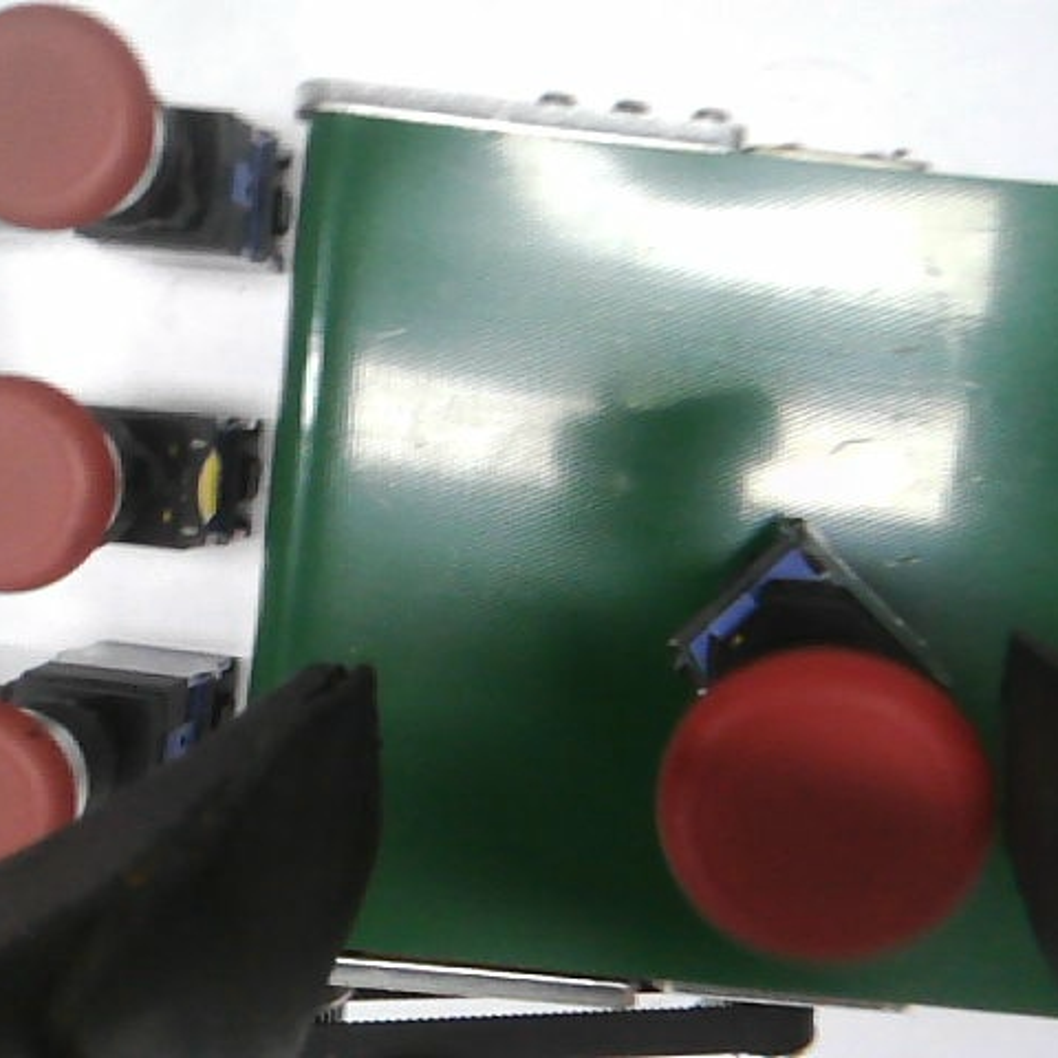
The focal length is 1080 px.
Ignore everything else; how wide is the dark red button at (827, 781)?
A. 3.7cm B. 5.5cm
A.

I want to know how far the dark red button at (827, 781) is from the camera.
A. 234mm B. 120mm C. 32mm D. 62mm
B.

